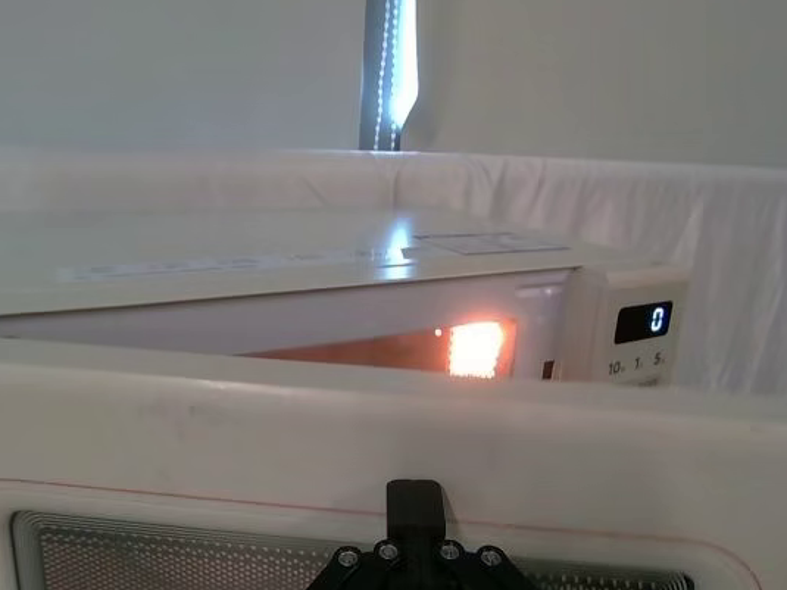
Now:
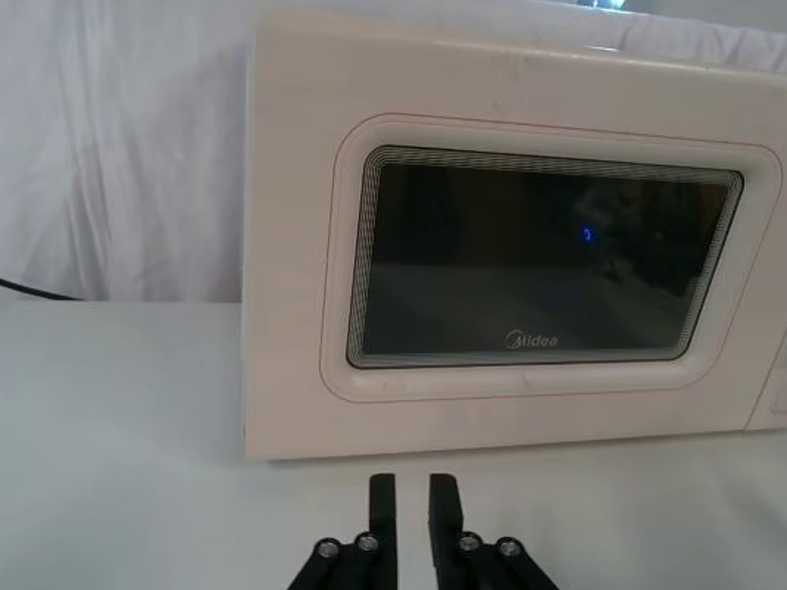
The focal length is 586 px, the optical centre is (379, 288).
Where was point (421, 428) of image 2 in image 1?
out of view
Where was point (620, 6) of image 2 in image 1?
[400, 130]
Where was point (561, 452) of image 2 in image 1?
out of view
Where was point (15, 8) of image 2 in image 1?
out of view
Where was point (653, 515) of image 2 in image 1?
out of view
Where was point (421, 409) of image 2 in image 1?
out of view
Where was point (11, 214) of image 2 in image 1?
out of view
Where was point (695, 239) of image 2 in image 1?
hidden
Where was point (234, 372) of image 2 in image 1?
out of view
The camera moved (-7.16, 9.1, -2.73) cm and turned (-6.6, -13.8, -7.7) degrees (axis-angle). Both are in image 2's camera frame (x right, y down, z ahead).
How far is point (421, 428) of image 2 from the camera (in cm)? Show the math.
Same point in image 1: out of view, so can't triangulate
Estimated depth ≈ 34.9 cm
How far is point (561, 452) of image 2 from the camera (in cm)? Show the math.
Same point in image 1: out of view, so can't triangulate
Estimated depth ≈ 39.0 cm
